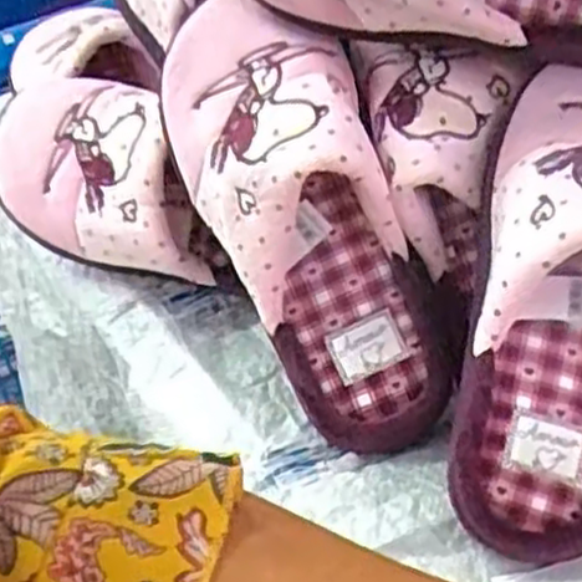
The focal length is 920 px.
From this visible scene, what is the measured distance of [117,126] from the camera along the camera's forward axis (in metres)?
0.518

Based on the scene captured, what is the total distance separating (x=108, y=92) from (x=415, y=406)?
0.834 feet

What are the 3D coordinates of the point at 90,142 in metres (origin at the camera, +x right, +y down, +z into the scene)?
(-0.114, -0.084, 0.524)

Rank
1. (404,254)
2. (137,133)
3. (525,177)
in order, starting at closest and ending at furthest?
1. (525,177)
2. (404,254)
3. (137,133)

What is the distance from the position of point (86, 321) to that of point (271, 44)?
21.0 centimetres

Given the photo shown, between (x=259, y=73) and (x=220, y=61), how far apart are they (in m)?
0.024

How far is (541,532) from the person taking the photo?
38.7cm

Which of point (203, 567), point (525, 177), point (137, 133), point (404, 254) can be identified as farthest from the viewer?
point (137, 133)

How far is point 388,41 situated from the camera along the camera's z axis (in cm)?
45.6

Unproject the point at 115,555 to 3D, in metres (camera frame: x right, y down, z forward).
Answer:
(-0.052, 0.078, 0.274)

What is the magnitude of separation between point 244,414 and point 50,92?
241mm

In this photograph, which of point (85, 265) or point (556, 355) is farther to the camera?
point (85, 265)

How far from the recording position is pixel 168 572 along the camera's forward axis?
0.271 meters

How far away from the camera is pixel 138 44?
2.027ft

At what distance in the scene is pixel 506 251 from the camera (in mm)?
385

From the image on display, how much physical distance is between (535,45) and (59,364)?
393 millimetres

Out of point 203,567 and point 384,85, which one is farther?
point 384,85

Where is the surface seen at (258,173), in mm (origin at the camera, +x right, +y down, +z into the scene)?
(-15, -53, 417)

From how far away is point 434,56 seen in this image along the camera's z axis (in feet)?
1.493

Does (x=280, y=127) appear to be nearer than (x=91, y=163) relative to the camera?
Yes

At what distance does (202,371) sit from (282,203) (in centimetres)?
11.9

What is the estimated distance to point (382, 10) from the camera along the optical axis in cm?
41.4

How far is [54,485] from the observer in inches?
11.16
